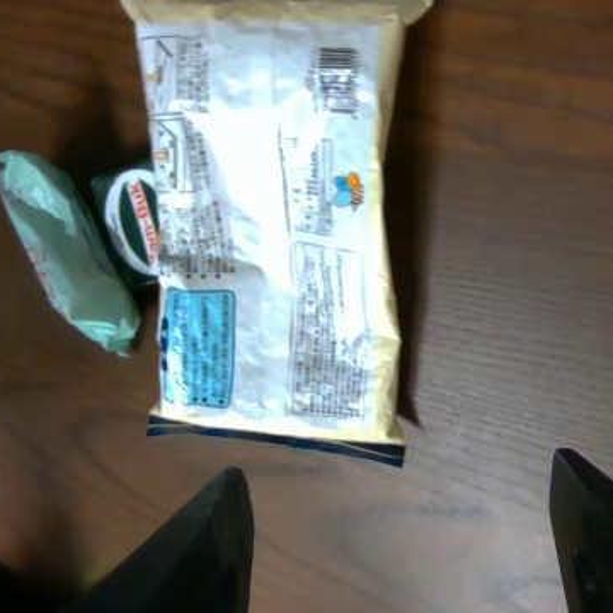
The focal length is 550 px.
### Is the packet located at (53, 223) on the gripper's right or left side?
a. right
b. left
b. left

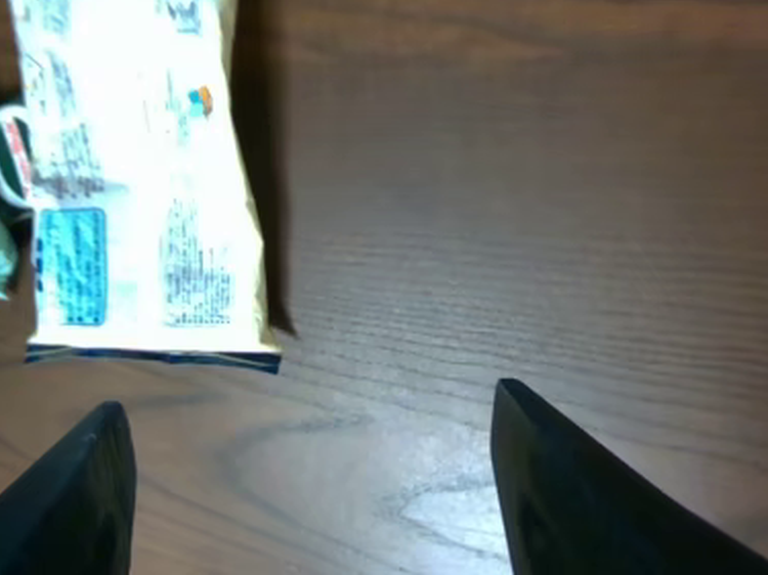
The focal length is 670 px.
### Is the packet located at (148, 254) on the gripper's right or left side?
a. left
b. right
a. left

